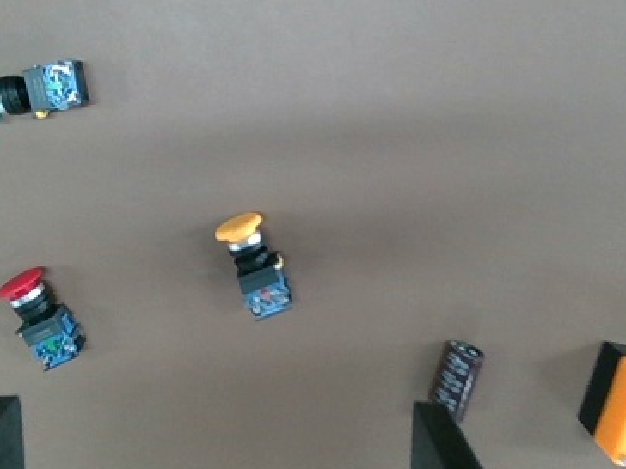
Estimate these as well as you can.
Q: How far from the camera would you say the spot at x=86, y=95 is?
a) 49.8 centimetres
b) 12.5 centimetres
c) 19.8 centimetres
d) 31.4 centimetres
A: a)
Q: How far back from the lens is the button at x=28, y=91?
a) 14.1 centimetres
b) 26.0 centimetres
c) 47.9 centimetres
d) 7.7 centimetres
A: c)
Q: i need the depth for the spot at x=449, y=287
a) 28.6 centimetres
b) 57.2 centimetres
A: b)
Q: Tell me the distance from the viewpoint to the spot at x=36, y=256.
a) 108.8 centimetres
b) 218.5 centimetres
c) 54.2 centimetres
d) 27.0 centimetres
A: c)
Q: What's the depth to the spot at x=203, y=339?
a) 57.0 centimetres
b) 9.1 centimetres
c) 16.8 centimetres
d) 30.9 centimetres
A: a)
